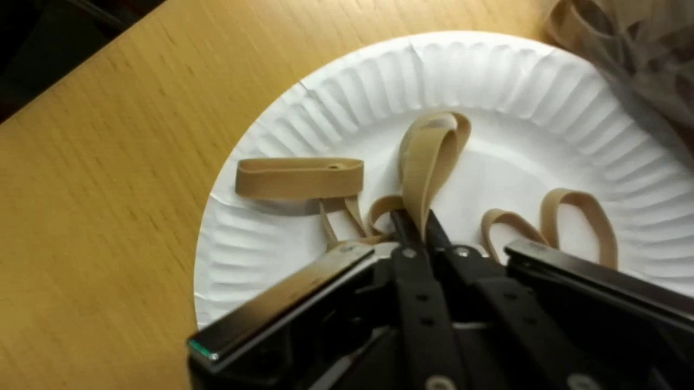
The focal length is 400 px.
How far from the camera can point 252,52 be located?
185mm

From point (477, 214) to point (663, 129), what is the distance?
78 millimetres

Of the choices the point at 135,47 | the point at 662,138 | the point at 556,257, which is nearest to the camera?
the point at 556,257

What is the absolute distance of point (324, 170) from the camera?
6.78 inches

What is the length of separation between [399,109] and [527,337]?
115 mm

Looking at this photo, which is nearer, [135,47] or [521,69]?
[521,69]

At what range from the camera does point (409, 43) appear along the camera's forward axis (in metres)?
0.168

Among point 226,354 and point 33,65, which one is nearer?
point 226,354

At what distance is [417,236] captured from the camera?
144 millimetres

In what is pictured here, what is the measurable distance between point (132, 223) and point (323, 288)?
13.5cm

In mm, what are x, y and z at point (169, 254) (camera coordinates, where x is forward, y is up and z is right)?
(197, -30, -87)

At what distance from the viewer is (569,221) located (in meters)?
0.177

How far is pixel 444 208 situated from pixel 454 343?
0.350 ft

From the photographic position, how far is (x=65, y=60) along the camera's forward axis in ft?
0.655

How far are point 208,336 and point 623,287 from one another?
10.6cm

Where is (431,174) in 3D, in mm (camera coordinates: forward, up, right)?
(162, 8, 34)

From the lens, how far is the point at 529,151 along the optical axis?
174 mm

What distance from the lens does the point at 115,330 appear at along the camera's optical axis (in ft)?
0.667

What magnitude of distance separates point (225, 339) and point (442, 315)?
4.9cm

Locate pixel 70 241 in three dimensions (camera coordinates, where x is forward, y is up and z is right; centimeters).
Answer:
(20.0, -2.3, -13.9)

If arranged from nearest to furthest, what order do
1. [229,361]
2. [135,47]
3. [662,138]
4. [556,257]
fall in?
[229,361], [556,257], [662,138], [135,47]

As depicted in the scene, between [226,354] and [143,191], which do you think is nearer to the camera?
[226,354]

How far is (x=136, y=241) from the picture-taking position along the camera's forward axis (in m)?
0.198
